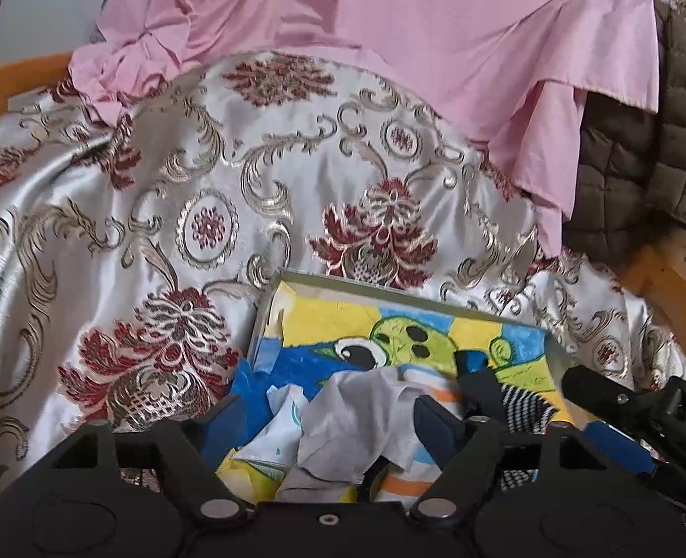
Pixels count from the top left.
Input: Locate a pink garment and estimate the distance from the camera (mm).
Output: (375,36), 683 mm
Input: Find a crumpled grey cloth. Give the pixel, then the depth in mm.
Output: (355,427), 194 mm
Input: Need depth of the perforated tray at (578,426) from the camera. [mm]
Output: Can't see any perforated tray
